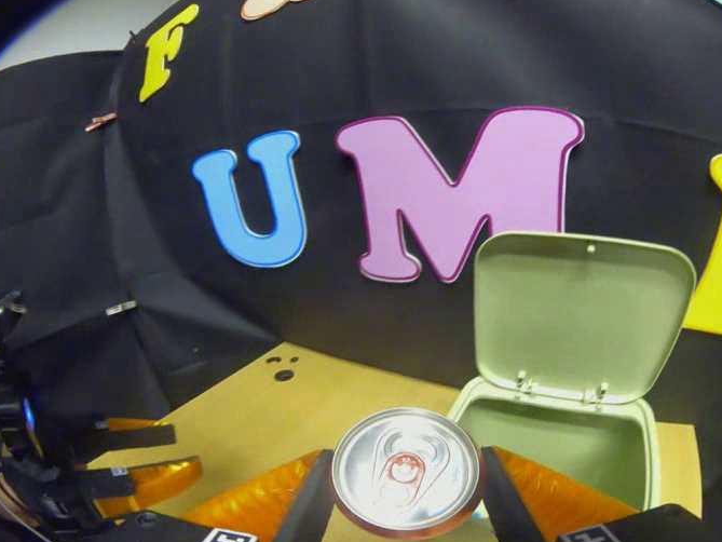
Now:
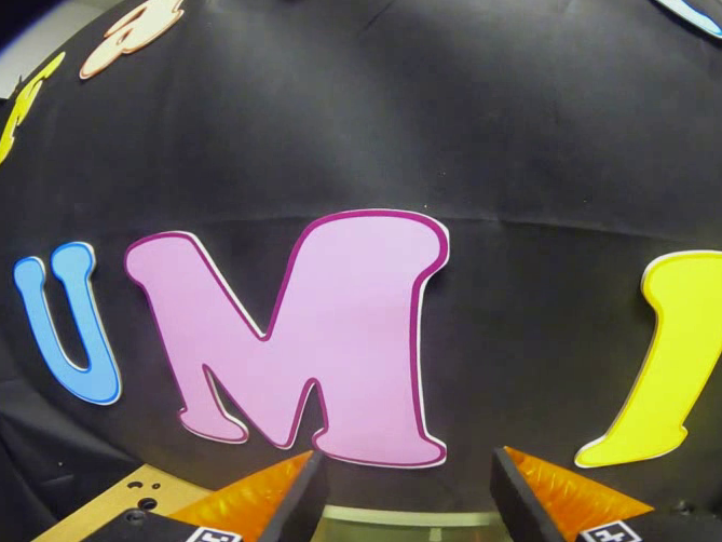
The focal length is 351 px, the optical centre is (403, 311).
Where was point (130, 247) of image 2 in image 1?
[341, 129]
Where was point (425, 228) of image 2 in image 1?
[568, 119]
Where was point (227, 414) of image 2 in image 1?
[407, 252]
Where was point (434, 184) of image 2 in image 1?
[570, 95]
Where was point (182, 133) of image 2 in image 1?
[385, 52]
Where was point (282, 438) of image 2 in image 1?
[450, 271]
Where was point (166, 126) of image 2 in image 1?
[367, 48]
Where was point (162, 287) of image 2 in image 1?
[371, 154]
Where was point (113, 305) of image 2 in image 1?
[313, 174]
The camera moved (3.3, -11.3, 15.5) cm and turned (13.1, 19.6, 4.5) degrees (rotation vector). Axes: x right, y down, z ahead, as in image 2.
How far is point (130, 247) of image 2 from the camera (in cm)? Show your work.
Same point in image 1: (341, 129)
Lens distortion: too large to triangulate
Estimated depth ≈ 30.3 cm
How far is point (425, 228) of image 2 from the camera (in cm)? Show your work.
Same point in image 1: (568, 119)
Lens distortion: too large to triangulate
Estimated depth ≈ 26.2 cm
